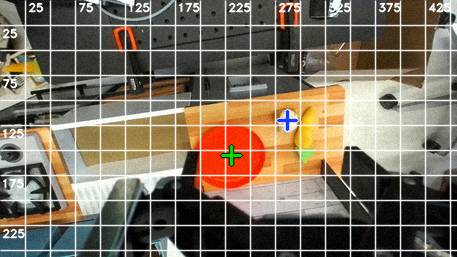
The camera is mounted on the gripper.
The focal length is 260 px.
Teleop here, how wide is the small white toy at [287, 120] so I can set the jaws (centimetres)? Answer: ~4.3 cm
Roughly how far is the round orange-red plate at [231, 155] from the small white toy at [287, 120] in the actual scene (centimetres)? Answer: ~17.3 cm
